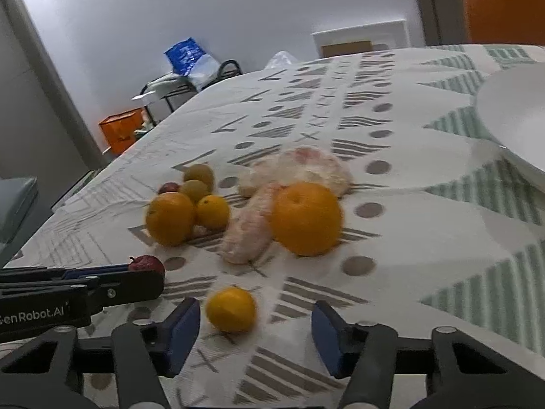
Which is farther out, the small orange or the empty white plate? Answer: the empty white plate
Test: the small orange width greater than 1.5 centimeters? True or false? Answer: true
